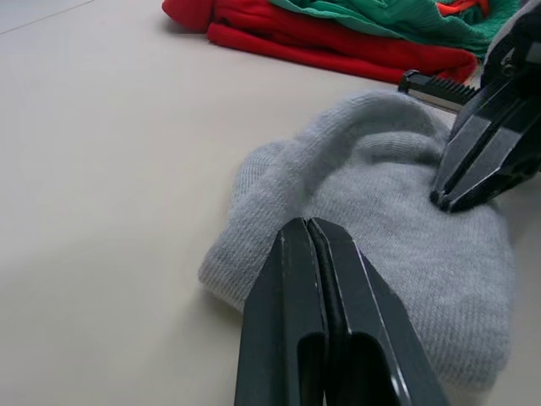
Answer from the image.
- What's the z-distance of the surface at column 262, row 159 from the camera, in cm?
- about 13.1 centimeters
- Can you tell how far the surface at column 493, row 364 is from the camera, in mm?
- about 72 millimeters
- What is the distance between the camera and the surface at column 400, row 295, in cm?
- about 8.4 centimeters
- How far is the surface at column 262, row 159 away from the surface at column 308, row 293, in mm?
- about 76 millimeters
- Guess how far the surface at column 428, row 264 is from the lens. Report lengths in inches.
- about 3.7 inches
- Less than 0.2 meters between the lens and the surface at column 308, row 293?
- yep
